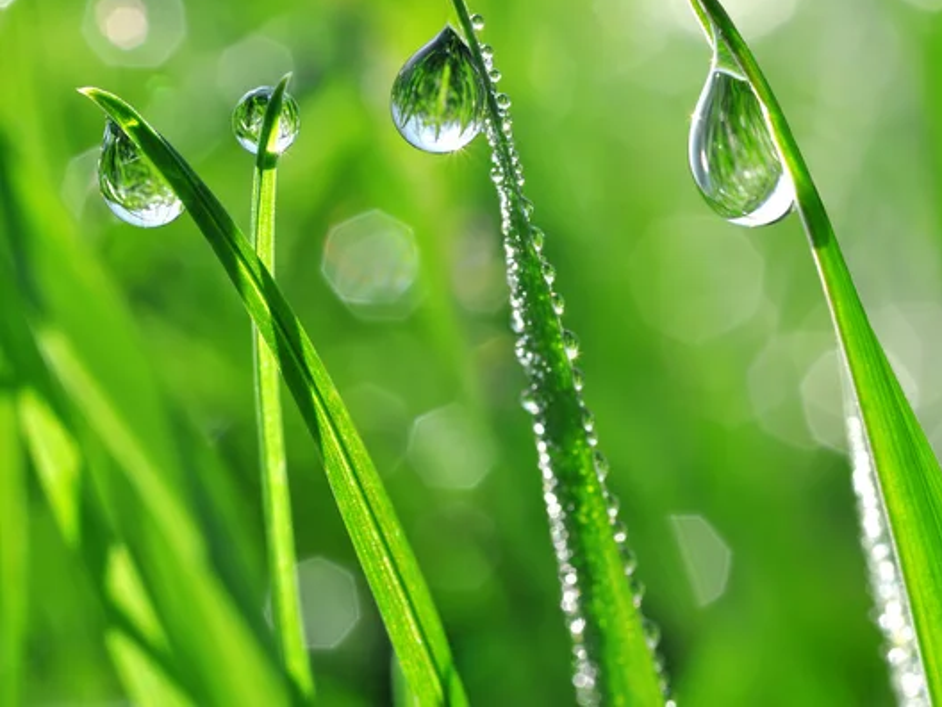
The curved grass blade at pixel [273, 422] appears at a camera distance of 58 mm.
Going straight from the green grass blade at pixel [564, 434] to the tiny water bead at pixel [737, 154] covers 9 mm.
